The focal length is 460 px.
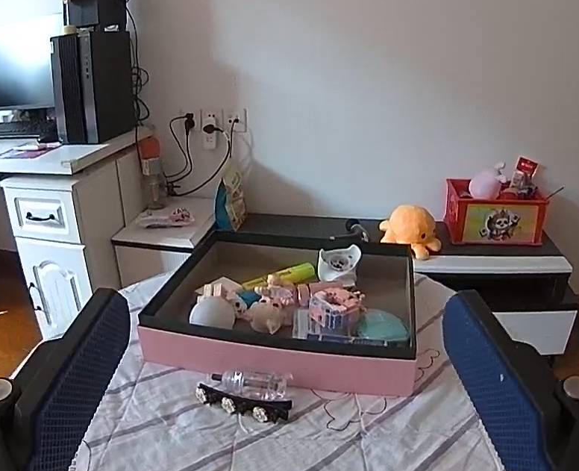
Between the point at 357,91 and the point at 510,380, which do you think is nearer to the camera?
the point at 510,380

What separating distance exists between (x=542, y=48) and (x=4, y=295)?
2439 millimetres

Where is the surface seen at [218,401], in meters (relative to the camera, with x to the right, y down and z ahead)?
(-0.067, 0.162, 0.421)

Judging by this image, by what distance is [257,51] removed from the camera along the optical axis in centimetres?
150.9

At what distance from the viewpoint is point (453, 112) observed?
148.5cm

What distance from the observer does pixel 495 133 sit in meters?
1.489

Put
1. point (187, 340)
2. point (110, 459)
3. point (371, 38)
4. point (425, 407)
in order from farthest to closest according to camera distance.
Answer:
point (371, 38)
point (187, 340)
point (425, 407)
point (110, 459)

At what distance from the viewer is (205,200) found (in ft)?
5.490

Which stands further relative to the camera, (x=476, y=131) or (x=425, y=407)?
(x=476, y=131)

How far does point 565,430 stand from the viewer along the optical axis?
0.067 meters

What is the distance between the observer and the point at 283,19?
57.21 inches

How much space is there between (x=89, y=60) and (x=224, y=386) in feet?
4.000

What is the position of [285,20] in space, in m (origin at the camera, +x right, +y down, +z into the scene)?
(-0.013, -0.732, 1.455)

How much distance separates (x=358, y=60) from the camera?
4.820 ft

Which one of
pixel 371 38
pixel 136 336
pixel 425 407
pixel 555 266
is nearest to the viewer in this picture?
pixel 425 407

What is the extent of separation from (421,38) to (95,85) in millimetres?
1096

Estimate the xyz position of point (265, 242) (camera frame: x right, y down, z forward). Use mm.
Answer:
(-34, 10, 651)

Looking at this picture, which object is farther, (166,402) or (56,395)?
(166,402)

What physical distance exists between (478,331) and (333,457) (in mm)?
309

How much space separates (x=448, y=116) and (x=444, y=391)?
1.278 m

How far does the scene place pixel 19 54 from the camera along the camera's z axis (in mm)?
1475

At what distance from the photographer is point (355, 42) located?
4.757 feet

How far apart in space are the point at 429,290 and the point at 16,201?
4.083 feet
